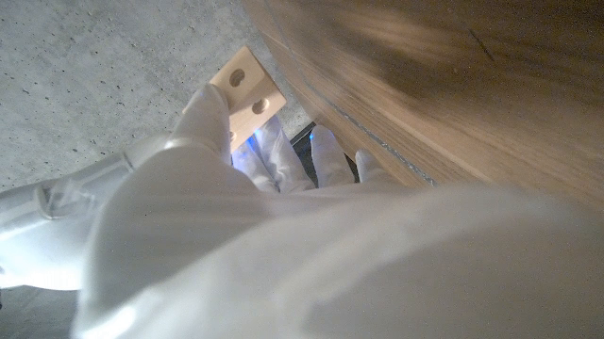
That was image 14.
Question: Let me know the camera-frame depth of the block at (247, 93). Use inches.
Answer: 5.3 in

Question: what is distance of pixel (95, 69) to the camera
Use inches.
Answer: 20.3 in

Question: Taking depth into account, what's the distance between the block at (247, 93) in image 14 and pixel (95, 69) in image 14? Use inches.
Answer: 24.7 in

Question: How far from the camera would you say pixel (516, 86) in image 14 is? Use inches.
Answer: 4.6 in

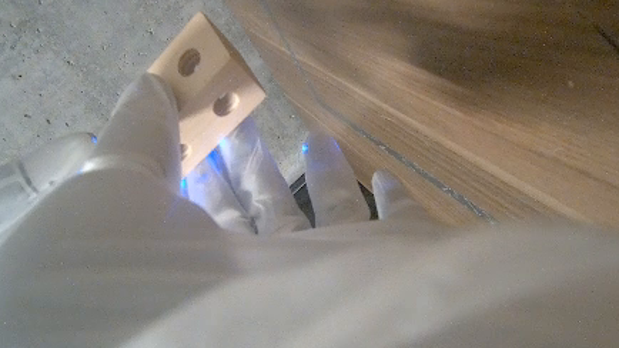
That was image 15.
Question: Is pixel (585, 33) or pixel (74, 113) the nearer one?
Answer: pixel (585, 33)

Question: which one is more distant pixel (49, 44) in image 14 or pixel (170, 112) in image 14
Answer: pixel (170, 112) in image 14

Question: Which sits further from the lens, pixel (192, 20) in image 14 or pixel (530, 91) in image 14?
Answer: pixel (192, 20) in image 14

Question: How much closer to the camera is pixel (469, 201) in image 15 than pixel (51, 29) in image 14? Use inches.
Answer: 5.3 in

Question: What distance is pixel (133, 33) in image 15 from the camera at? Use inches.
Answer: 22.3 in

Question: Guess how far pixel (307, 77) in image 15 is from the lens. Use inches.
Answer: 19.1 in

